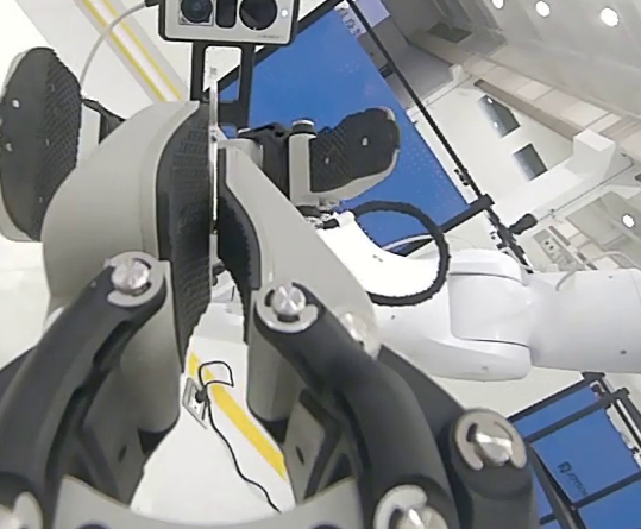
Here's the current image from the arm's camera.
Which one is closer up, the spot at pixel (588,89) or the spot at pixel (94,511)?
the spot at pixel (94,511)
Relative to the camera, is the spot at pixel (584,214) nearer than the spot at pixel (415,499)?
no
I need the actual distance from the spot at pixel (286,63) to the spot at pixel (415,499), not the on-screen one. (in m)
3.16 m
Distance from camera: which is greater, the spot at pixel (622,472) or the spot at pixel (580,140)?
the spot at pixel (580,140)
What depth does the camera see the spot at pixel (286,63) at (m)?
3.02 m
